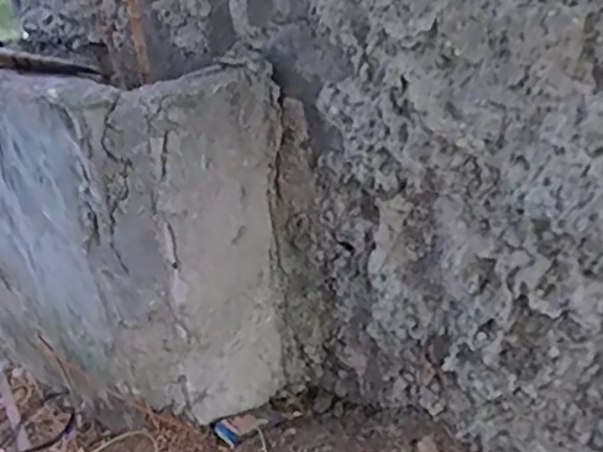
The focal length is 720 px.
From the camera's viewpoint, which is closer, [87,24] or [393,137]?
[393,137]

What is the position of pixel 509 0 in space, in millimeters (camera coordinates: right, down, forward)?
(202, -224, 797)

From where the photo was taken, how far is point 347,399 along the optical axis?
117.1 centimetres

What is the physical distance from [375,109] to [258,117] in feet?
0.543

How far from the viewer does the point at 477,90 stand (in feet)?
2.802

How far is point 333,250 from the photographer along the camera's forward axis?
106.1 centimetres

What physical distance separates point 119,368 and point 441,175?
551 mm

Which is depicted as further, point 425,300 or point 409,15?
point 425,300

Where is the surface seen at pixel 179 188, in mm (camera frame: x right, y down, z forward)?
(-160, -49, 939)

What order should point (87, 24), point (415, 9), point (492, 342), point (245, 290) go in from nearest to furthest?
point (415, 9)
point (492, 342)
point (245, 290)
point (87, 24)

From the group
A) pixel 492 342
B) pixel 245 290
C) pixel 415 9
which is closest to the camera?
pixel 415 9

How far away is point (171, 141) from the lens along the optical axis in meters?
0.912

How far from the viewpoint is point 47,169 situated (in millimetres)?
1000

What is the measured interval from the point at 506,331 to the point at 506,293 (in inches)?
2.11

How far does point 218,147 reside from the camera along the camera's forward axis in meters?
0.980

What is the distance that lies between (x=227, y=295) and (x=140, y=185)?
8.99 inches

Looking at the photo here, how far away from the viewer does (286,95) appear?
1021 mm

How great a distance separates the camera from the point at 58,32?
4.201ft

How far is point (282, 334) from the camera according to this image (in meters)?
1.189

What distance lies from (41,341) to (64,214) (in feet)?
1.178

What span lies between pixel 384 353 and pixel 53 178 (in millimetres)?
545

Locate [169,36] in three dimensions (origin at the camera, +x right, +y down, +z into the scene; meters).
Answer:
(-0.208, -0.296, 1.136)
